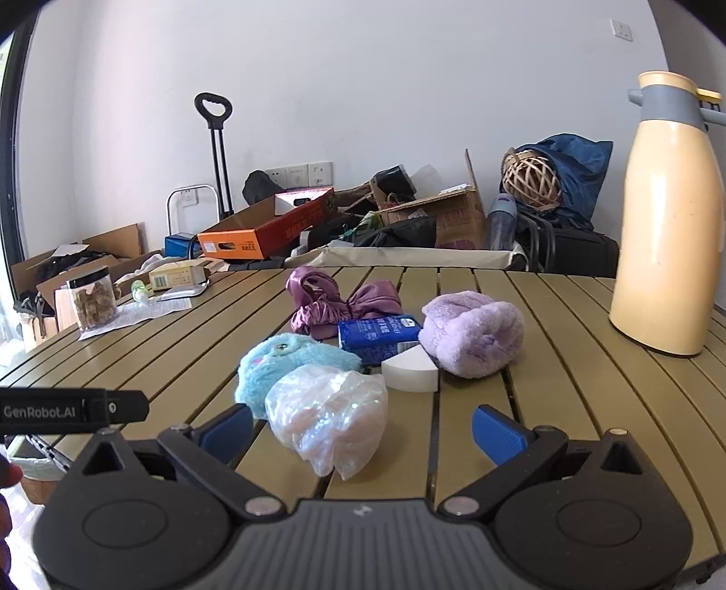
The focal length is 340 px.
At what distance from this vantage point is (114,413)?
0.122 metres

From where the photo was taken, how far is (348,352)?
0.282 metres

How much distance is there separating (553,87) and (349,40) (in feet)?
2.404

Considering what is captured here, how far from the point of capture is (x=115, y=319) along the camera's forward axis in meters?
0.460

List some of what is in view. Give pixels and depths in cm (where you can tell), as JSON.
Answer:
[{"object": "blue fluffy toy", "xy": [290, 363]}, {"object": "blue carton", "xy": [379, 336], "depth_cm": 28.5}, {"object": "crumpled clear plastic bag", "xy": [329, 415]}, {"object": "tall cream thermos", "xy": [664, 218]}, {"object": "pink satin scrunchie", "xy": [340, 302], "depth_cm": 35.2}]

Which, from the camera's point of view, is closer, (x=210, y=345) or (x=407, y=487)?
(x=407, y=487)

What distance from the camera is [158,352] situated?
34.3 cm

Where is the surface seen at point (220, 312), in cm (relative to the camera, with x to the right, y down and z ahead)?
(-20.9, -2.2, 45.8)

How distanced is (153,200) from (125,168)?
277 mm

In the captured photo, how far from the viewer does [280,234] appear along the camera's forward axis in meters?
0.743

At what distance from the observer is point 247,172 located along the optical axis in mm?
1141

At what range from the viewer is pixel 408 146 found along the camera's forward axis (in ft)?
3.304

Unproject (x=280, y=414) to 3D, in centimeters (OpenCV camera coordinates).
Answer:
(-4.5, 4.7, 17.2)

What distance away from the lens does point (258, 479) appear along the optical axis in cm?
17.7

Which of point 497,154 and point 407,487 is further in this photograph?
point 497,154

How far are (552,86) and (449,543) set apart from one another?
4.278 feet

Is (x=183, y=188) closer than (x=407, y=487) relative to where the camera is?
No

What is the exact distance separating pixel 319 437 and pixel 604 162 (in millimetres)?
1061
